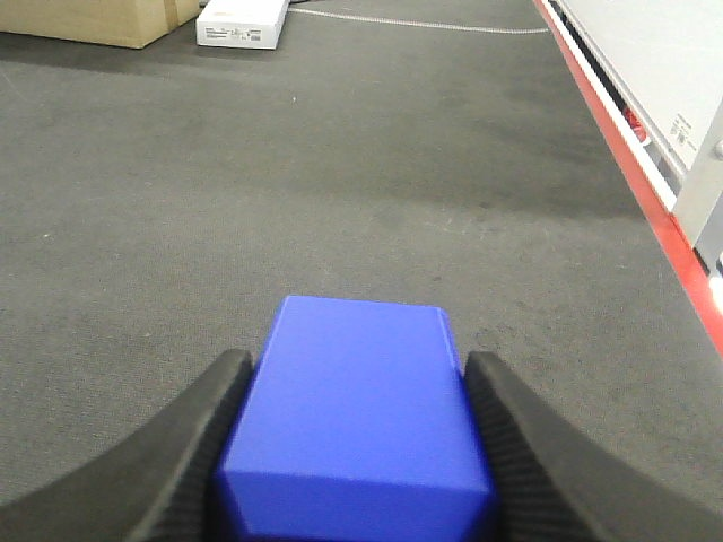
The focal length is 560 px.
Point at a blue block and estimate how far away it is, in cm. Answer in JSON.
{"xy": [355, 446], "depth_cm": 9.3}
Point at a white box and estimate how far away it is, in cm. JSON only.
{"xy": [229, 23], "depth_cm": 99.6}
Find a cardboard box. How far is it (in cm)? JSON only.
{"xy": [127, 23], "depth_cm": 95.9}
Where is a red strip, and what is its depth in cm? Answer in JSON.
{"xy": [691, 276], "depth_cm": 55.6}
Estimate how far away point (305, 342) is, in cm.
12.4
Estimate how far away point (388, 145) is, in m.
0.754
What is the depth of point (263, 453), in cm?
9.1
